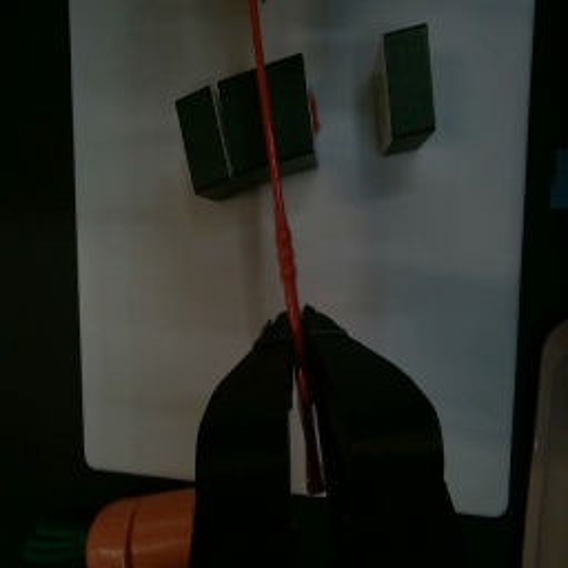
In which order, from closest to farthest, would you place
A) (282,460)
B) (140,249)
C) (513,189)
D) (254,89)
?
(282,460)
(254,89)
(513,189)
(140,249)

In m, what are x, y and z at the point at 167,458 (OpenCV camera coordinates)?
(-0.079, 0.087, 0.231)

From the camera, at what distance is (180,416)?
0.745 feet

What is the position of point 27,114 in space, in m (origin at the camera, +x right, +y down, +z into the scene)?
(-0.173, -0.085, 0.230)

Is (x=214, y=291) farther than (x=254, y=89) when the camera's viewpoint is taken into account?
Yes

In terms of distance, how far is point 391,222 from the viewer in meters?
0.200

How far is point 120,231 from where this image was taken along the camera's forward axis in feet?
0.738

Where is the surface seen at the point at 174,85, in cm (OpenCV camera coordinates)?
(-6.9, -9.2, 21.3)

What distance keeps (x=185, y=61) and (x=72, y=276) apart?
0.428ft

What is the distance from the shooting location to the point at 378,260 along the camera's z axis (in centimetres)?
20.2

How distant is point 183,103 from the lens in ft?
0.570

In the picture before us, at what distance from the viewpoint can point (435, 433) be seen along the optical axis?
0.072 meters

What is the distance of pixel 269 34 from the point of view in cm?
20.3

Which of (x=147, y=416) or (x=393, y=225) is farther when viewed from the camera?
(x=147, y=416)

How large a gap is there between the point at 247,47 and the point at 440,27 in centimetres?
10.9

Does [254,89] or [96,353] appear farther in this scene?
[96,353]

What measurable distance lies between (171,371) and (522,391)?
0.212 meters

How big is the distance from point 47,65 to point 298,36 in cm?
16.5

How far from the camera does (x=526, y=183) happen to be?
189mm

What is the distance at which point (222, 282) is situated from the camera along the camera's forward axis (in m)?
0.217

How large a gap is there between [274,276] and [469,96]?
13.3 centimetres

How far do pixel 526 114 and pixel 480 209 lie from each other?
0.145 ft

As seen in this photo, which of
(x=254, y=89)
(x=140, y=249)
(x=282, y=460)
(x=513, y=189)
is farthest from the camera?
(x=140, y=249)
